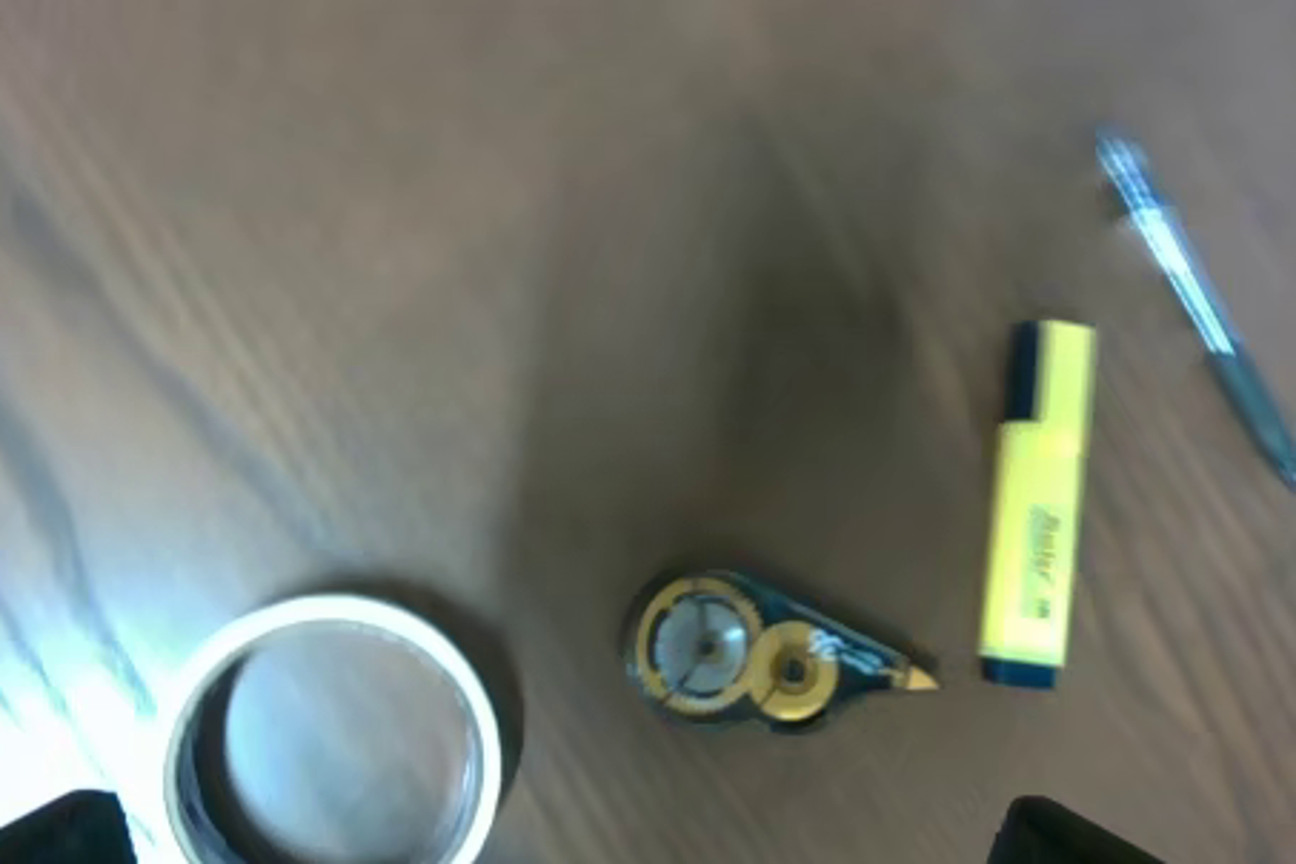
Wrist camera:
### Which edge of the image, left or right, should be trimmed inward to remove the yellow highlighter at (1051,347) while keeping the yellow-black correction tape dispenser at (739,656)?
right

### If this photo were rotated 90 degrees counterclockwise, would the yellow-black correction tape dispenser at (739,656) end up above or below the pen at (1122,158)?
below

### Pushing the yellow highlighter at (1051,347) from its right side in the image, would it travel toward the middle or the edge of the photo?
the middle

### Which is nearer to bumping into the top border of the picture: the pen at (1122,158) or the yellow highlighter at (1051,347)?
the pen

